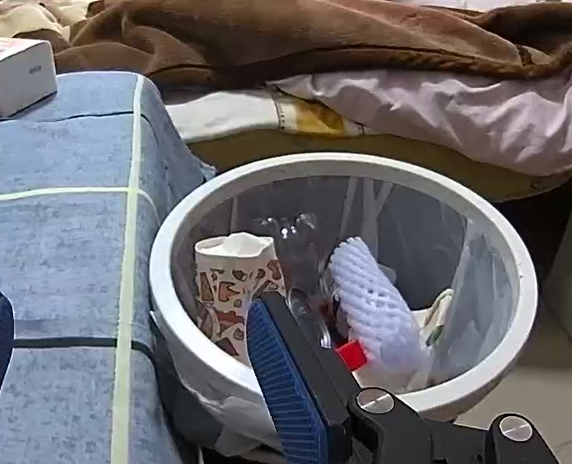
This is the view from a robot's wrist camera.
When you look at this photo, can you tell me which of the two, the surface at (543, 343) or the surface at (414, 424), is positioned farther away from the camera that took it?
The surface at (543, 343)
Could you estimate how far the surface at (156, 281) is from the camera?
About 275 millimetres
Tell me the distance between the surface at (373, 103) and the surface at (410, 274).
About 405 millimetres
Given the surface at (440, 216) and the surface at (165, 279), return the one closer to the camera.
The surface at (165, 279)
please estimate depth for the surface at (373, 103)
About 752 millimetres
